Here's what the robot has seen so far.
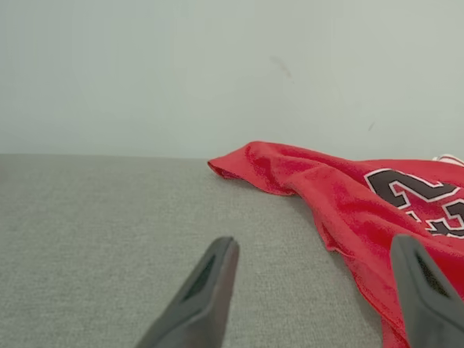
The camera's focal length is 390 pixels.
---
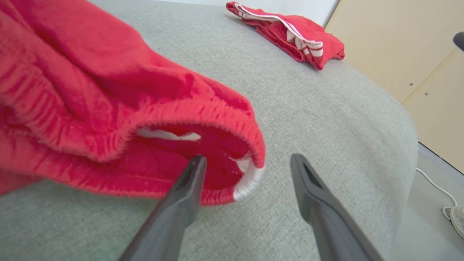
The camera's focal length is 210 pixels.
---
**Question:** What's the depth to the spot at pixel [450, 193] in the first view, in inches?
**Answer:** 13 inches

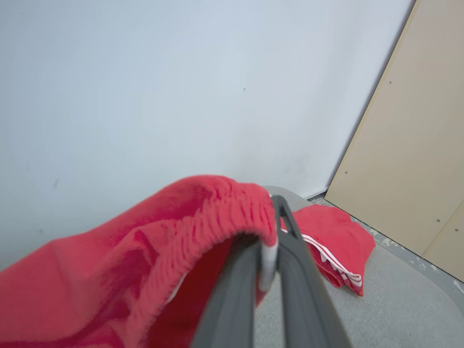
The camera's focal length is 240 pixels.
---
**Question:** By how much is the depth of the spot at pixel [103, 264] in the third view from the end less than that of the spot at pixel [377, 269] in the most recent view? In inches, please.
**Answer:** 6 inches

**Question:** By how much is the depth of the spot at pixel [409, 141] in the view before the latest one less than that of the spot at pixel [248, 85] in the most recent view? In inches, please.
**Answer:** 12 inches

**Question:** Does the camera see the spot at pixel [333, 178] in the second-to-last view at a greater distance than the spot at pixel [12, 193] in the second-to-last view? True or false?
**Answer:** true

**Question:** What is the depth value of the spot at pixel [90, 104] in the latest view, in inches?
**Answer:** 15 inches

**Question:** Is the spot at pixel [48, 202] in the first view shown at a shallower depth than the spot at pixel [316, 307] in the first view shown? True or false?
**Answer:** false

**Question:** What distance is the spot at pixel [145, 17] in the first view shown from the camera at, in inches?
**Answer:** 22 inches

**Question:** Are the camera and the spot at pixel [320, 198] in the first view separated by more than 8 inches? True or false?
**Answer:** true

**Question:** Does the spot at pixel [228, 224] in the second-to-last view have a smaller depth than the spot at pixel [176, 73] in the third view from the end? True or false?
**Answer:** true

